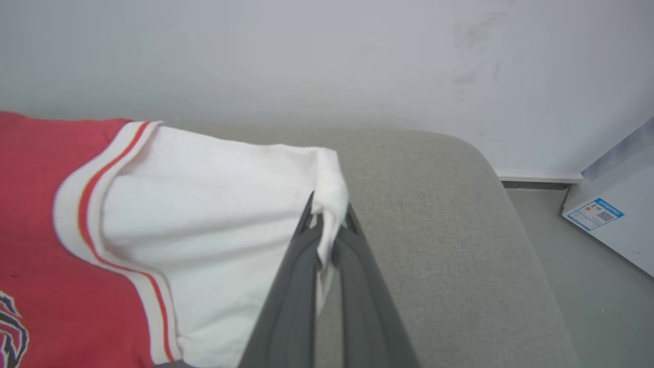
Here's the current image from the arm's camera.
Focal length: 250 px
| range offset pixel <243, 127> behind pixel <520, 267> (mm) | 131 |
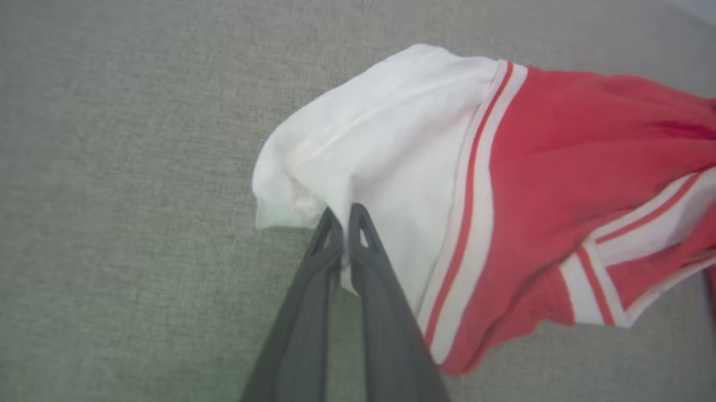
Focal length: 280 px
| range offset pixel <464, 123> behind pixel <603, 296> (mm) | 36 |
